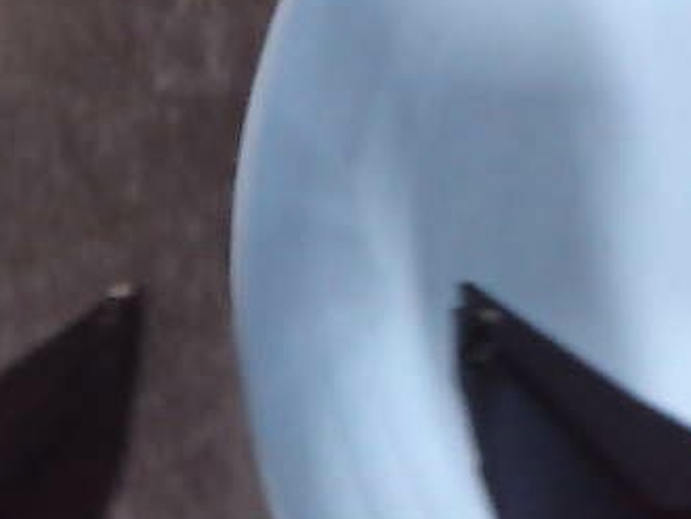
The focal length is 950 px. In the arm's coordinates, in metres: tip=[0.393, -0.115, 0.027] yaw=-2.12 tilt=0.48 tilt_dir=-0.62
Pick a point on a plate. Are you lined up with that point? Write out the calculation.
Plate: at (608, 61)
Spot straight below the gripper: (298, 316)
Error right in the image ≈ 0.048 m
Error up in the image ≈ 0.039 m
Image right, in the arm's axes = (cos(yaw), sin(yaw)) = (cos(-2.12), sin(-2.12)) = (-0.522, -0.853)
Image up, in the arm's axes = (-sin(yaw), cos(yaw)) = (0.853, -0.522)
Move = error right × image right + error up × image up = 0.048 × (-0.522, -0.853) + 0.039 × (0.853, -0.522) = (0.008, -0.061) m
New position = tip + move = (0.393, -0.115) + (0.008, -0.061) = (0.401, -0.176) m
Length of the move = √(0.008² + (-0.061)²) = 0.062 m
Lined up (within 0.02 m)? 0.062 ≥ 0.02, so no
